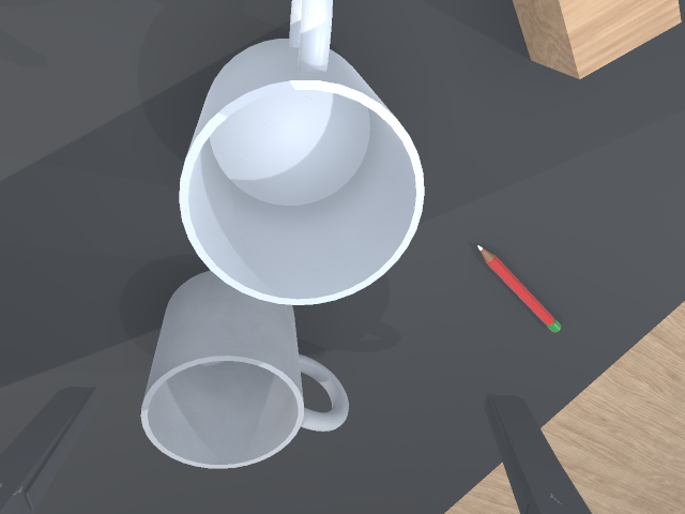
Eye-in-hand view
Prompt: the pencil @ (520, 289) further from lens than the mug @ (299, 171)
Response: yep

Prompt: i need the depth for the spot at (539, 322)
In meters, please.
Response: approximately 0.352 m

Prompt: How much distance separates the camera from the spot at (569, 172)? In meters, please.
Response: approximately 0.295 m

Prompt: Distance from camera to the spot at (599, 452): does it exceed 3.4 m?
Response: nope

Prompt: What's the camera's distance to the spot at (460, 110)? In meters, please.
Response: approximately 0.266 m

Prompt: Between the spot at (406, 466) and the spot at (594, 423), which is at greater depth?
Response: the spot at (594, 423)

